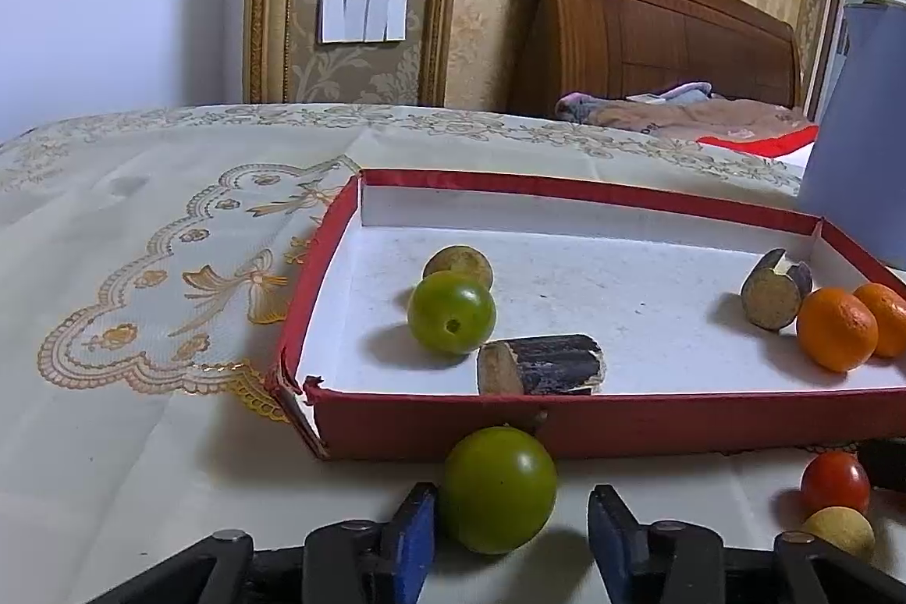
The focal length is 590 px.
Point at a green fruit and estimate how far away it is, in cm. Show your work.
Location: (495, 495)
Opposite edges: (481, 552), (513, 428)
Apparent size = √((513 − 481)² + (552 − 428)²) = 128 px
True size ≈ 3.3 cm
Distance = focal length × true size ÷ apparent size = 590 × 3.3 ÷ 128 = 15.2 cm
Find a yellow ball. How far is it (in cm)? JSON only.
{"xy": [838, 524], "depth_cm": 15.7}
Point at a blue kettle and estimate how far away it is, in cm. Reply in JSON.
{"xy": [886, 172], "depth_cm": 40.4}
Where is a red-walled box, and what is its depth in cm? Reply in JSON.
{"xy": [643, 270], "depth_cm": 32.3}
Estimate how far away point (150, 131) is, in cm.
48.9
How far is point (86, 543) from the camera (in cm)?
13.3
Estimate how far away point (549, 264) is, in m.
0.314
